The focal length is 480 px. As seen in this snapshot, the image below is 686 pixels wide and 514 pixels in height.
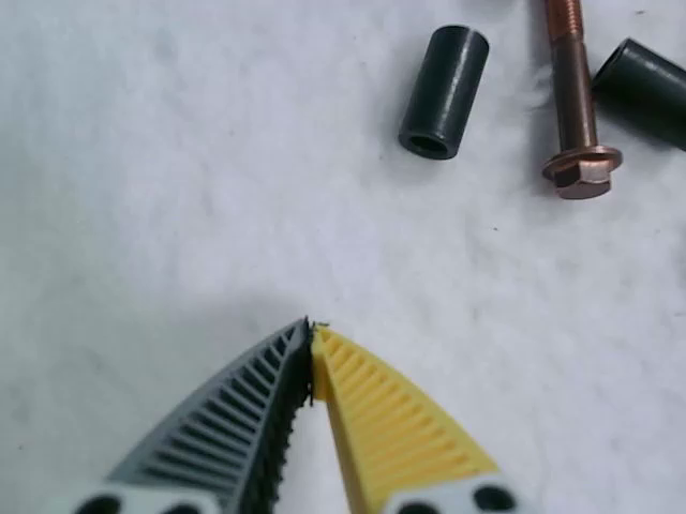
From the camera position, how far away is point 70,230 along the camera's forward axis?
0.149 metres

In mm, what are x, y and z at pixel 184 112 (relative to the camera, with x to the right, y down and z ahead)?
(-50, -46, 153)

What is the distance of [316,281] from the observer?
0.144 meters

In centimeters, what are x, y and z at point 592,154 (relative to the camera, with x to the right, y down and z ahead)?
(6.7, -2.8, 13.2)

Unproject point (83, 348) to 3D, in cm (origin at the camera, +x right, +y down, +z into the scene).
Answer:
(-7.7, 2.7, 14.4)

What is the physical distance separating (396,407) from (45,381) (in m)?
0.108

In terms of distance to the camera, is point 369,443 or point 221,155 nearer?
point 369,443

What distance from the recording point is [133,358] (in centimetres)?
14.3

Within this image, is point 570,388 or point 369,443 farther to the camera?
point 570,388

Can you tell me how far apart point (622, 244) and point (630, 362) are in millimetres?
34

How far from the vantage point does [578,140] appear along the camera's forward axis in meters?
0.137

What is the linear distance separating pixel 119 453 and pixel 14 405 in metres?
0.035

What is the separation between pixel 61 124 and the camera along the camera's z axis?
0.154m

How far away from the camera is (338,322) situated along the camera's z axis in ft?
0.466

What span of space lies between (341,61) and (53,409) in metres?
0.136

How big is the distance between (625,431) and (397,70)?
0.125 m

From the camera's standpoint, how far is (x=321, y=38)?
15.5 cm

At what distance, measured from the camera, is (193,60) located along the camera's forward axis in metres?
0.155

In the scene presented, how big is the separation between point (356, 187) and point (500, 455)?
0.286 feet

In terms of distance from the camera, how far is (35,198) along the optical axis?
151 millimetres
